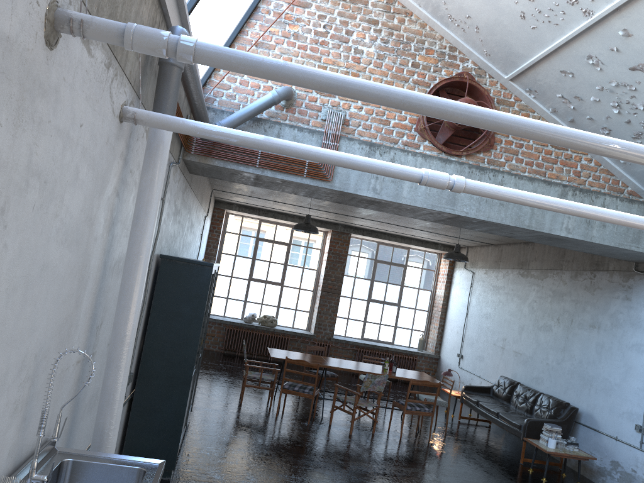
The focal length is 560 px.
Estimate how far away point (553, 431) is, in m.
8.562
